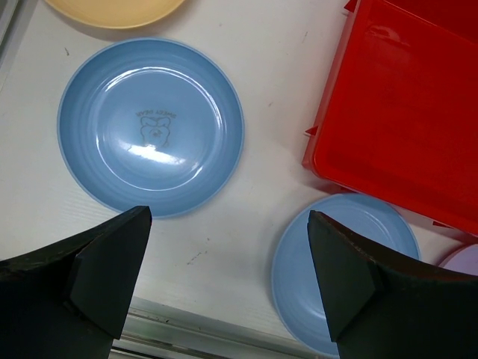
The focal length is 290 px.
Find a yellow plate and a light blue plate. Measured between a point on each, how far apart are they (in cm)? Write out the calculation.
Yellow plate: pixel (108, 14), depth ≈ 32.9 cm
Light blue plate: pixel (151, 121), depth ≈ 34.0 cm
Difference in the image plane ≈ 12.8 cm
Depth difference = 34.0 - 32.9 = 1.1 cm
Distance = sqrt(difference in the image plane^2 + depth difference^2) = sqrt(12.8^2 + 1.1^2) = 12.8 cm
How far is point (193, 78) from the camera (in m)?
0.34
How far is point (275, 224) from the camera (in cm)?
36.5
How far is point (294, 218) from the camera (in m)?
0.35
